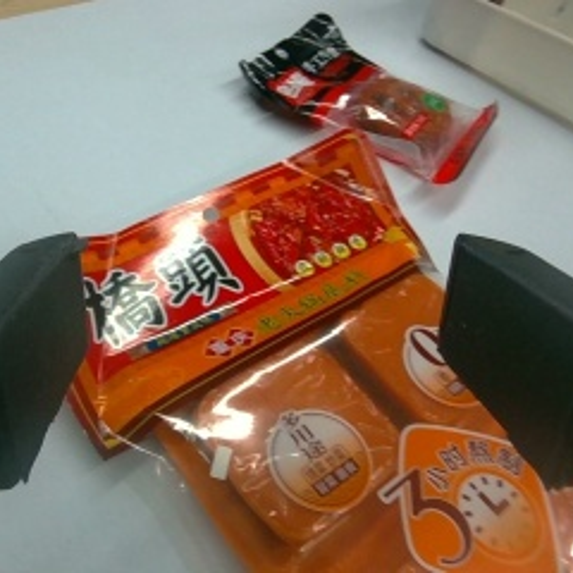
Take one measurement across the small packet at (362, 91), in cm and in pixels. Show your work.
Actual size ≈ 15.2 cm
Edge pixels: (276, 45), (473, 152)
Apparent size = √((473 - 276)² + (152 - 45)²) = 224 px
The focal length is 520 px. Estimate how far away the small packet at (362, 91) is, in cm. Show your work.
Depth = focal length · actual size / apparent size = 520 · 15.2 / 224 = 35.3 cm
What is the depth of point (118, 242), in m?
0.226
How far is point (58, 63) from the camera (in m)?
0.335
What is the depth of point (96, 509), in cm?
17.0
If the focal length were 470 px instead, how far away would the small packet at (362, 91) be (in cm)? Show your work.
Depth = focal length · actual size / apparent size = 470 · 15.2 / 224 = 31.9 cm
